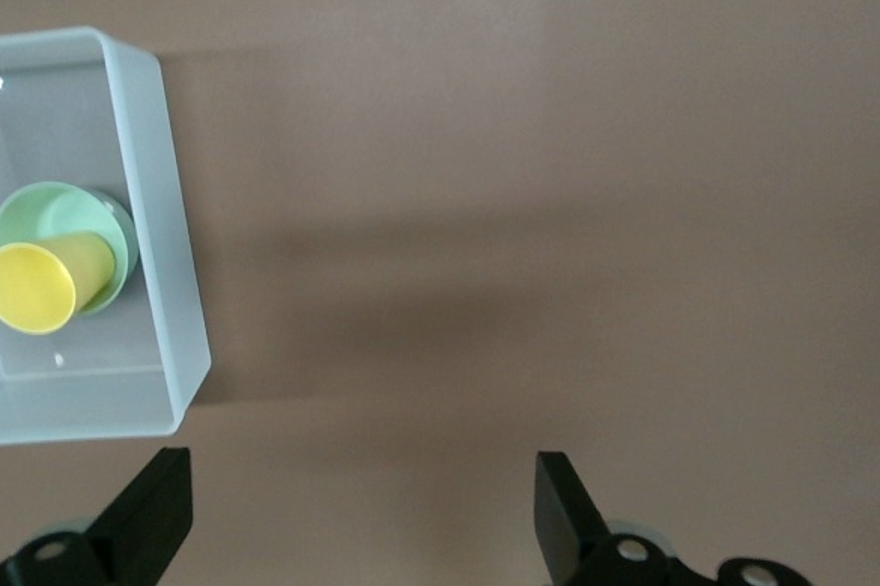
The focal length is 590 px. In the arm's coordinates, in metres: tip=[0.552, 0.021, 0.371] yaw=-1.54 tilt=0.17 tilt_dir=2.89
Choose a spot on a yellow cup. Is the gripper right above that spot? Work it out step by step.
Yellow cup: at (35, 284)
Spot straight below the gripper: (411, 202)
Offset right in the picture ≈ -0.303 m
Offset up in the picture ≈ -0.047 m
Picture right, in the arm's axes = (cos(yaw), sin(yaw)) = (cos(-1.54), sin(-1.54)) = (0.031, -1.000)
Picture up, in the arm's axes = (-sin(yaw), cos(yaw)) = (1.000, 0.031)
Move = offset right × picture right + offset up × picture up = -0.303 × (0.031, -1.000) + (-0.047) × (1.000, 0.031) = (-0.056, 0.302) m
Goal = tip + move = (0.552, 0.021) + (-0.056, 0.302) = (0.496, 0.323) m
Length of the move = √((-0.056)² + 0.302²) = 0.307 m
Lined up (within 0.02 m)? 0.307 ≥ 0.02, so no
